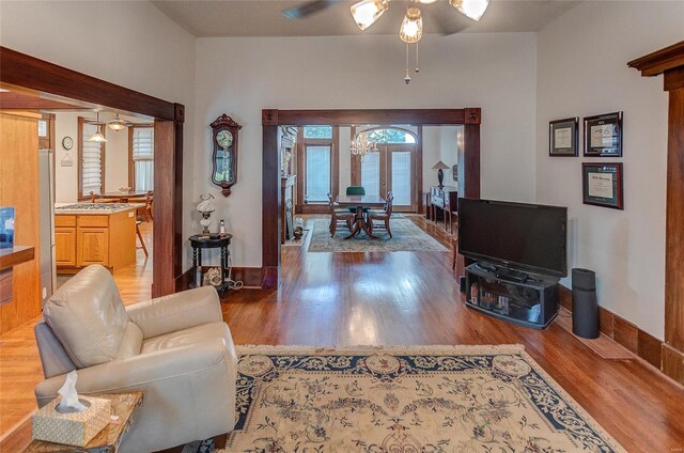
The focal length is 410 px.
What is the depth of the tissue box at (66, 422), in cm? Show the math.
Edge pixels: (32, 416), (108, 424)
Actual size ≈ 26.5 cm
Apparent size = √((108 - 32)² + (424 - 416)²) = 76 px
Distance from the camera = focal length × actual size / apparent size = 410 × 26.5 / 76 = 143.0 cm
